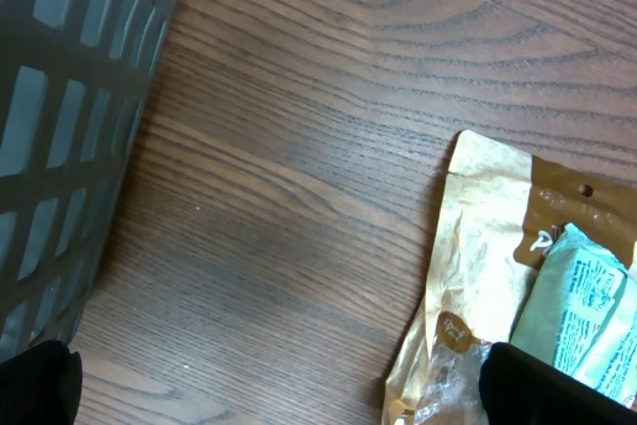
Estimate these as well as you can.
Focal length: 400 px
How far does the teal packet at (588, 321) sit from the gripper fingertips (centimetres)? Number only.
18.6
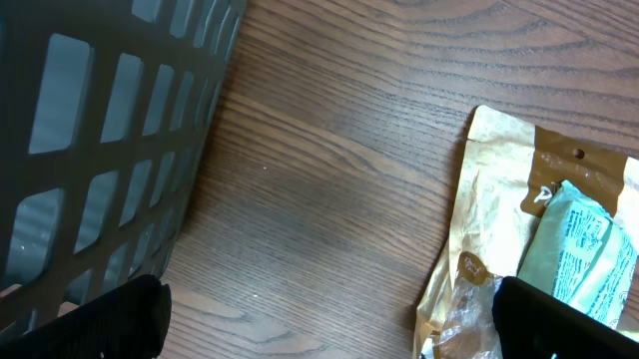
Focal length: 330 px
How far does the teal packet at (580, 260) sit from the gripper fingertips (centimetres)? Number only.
18.6
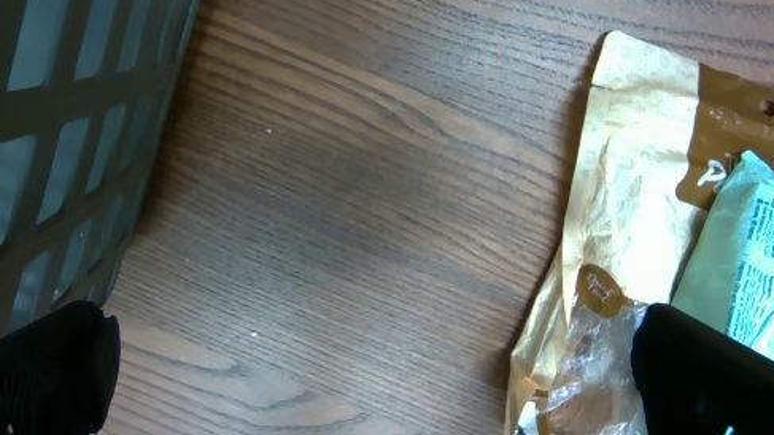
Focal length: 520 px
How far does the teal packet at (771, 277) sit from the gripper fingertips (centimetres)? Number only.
18.6
